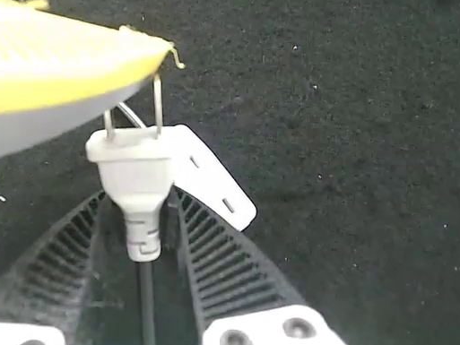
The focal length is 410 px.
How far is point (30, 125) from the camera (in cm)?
6.5
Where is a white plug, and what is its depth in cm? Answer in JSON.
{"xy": [132, 157], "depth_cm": 10.9}
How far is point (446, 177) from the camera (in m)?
0.19
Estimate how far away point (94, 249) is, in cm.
9.9
